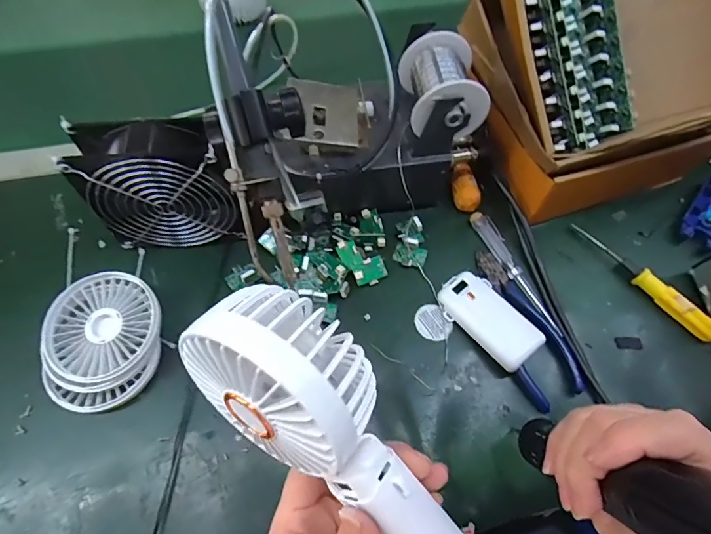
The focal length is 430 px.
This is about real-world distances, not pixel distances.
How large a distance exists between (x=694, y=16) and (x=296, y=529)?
0.563 metres

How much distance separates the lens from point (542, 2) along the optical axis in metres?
0.338

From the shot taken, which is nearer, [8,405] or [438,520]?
[438,520]

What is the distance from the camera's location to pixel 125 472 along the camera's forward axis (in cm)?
33.4

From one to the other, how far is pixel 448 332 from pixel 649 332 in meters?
0.188

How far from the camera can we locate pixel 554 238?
17.13 inches

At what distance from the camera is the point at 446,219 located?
1.450 ft

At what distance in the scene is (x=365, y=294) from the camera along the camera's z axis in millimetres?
403

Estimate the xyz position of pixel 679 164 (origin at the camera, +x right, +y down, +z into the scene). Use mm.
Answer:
(355, -112, 463)

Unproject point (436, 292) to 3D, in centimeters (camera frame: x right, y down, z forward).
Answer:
(7.7, 2.4, 40.3)

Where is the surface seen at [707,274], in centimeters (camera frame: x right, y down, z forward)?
(32.9, 0.7, 39.5)

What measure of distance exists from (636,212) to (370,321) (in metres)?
0.301

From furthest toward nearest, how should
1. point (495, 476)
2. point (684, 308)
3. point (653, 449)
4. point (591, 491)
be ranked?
point (684, 308) > point (495, 476) > point (591, 491) > point (653, 449)

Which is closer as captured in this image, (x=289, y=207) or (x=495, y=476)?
(x=495, y=476)

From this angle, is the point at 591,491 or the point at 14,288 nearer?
the point at 591,491

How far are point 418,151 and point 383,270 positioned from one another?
112 millimetres

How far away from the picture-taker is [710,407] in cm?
36.4

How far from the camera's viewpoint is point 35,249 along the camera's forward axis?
42.4 cm

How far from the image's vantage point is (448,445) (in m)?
0.344

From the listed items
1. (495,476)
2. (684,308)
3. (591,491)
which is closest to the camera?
(591,491)

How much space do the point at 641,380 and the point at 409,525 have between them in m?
0.283

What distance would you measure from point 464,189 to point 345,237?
0.428 feet

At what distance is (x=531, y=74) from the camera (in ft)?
1.164
